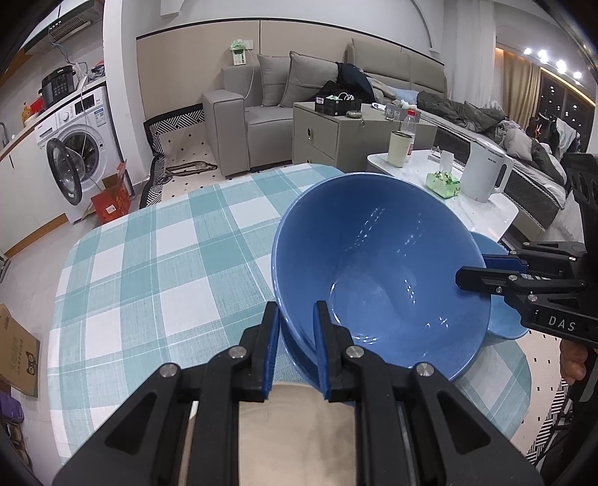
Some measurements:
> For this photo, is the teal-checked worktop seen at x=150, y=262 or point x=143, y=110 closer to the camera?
the teal-checked worktop seen at x=150, y=262
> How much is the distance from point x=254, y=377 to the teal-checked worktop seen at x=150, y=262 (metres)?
0.337 m
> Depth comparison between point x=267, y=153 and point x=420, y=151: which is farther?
point x=267, y=153
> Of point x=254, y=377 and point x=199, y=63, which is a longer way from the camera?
point x=199, y=63
